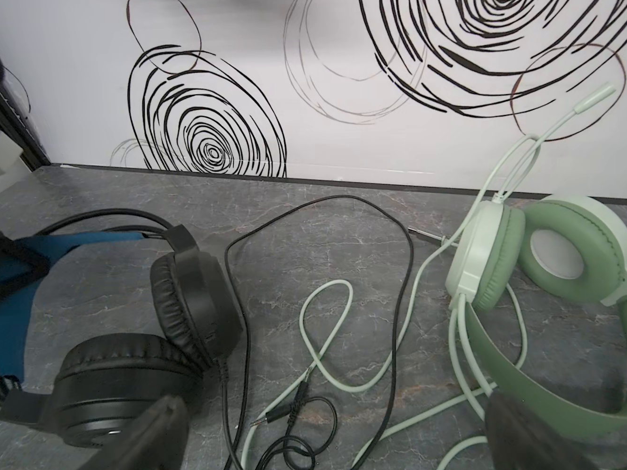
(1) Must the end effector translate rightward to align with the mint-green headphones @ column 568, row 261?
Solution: Yes
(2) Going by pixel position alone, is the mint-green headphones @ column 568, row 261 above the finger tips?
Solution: Yes.
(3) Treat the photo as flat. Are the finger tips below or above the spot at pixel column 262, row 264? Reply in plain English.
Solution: In the photo, the finger tips are below the spot at pixel column 262, row 264.
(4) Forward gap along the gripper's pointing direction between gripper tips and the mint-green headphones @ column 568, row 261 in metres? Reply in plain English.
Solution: Approximately 0.194 m.
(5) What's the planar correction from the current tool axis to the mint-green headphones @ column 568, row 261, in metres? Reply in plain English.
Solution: Move the gripper 0.228 m to the right and 0.076 m down.
